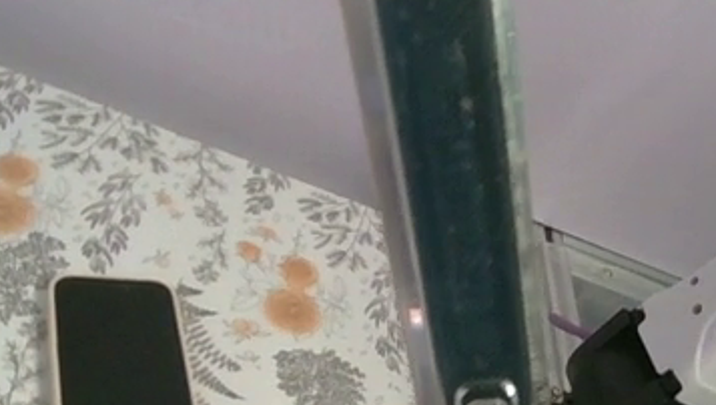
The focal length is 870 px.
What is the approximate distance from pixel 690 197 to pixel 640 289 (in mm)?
98

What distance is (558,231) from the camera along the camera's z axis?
2.663 feet

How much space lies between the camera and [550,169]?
0.773 m

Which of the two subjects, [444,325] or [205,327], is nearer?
[444,325]

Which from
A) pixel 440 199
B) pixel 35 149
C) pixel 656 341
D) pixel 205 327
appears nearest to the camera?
pixel 440 199

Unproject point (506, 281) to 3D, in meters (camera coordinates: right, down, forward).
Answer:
(0.011, 0.006, 0.065)

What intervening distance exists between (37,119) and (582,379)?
42.1 cm

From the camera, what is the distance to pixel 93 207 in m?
0.598

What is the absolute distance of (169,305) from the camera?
1.779 ft

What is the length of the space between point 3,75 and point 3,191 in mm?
127

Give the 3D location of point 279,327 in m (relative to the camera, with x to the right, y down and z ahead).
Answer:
(-0.051, 0.084, 0.583)

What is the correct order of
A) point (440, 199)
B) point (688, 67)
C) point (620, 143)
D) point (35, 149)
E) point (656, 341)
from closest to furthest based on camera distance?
point (440, 199) < point (656, 341) < point (35, 149) < point (688, 67) < point (620, 143)

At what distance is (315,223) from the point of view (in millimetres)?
683

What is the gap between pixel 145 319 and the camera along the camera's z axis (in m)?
0.528

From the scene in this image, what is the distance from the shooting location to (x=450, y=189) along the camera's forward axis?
6.2cm

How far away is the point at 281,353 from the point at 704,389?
26.5 centimetres

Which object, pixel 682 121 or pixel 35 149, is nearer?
pixel 35 149

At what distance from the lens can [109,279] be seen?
0.541 meters

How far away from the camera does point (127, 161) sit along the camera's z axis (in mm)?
647

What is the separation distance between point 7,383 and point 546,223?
500mm

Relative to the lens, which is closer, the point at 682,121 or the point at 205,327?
the point at 205,327

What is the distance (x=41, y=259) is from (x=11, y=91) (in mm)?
168

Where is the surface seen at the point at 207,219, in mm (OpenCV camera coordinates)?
(-106, 13, 635)
